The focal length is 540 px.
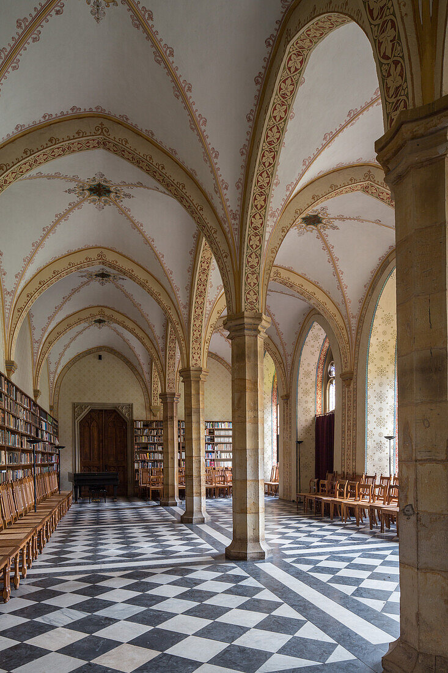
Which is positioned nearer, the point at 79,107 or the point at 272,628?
the point at 272,628

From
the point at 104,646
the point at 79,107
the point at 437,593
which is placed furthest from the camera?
the point at 79,107

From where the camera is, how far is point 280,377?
1708cm

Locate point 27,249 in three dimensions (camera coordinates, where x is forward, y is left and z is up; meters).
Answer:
(10.57, 3.85, 1.69)

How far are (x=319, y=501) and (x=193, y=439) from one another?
12.1 ft

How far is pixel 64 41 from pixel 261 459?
5.68 meters

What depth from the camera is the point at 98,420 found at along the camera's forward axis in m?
20.6

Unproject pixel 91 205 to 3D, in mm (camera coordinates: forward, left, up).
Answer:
(10273, 2519, 2478)

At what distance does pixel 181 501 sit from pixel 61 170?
1017 centimetres

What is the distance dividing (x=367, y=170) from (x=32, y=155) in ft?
16.2

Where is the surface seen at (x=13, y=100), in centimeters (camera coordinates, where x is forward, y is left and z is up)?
(657, 256, 287)

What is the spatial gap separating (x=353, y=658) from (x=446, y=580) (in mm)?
1285

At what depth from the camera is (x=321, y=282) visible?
1273cm

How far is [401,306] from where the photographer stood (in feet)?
11.0

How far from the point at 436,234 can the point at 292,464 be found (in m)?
13.9

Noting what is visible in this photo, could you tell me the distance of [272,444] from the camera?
20.8 m

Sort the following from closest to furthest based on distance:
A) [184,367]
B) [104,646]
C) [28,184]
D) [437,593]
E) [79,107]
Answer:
[437,593]
[104,646]
[79,107]
[28,184]
[184,367]

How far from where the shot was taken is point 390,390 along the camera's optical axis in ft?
40.9

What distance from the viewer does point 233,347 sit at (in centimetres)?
777

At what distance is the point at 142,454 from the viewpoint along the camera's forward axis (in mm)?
20031

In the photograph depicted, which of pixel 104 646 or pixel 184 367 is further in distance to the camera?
pixel 184 367

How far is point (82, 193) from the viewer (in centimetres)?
978

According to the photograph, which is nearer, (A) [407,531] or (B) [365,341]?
(A) [407,531]
